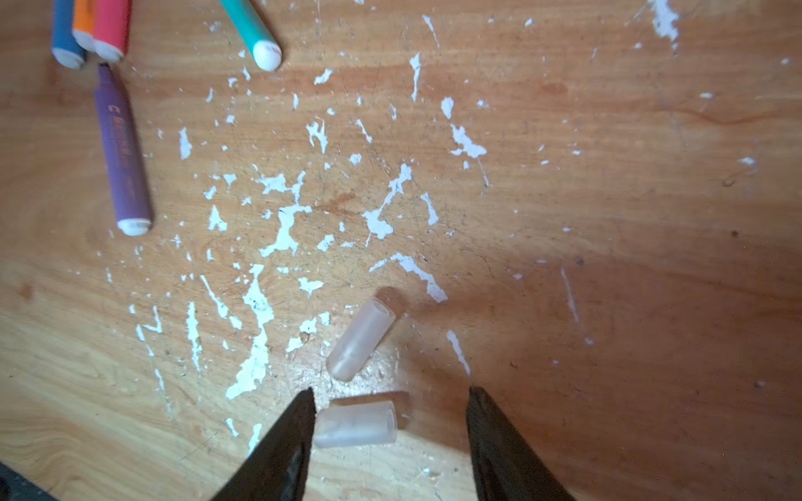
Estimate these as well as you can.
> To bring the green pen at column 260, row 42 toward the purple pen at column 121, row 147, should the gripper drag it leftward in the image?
yes
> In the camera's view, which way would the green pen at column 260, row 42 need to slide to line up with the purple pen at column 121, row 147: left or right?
left
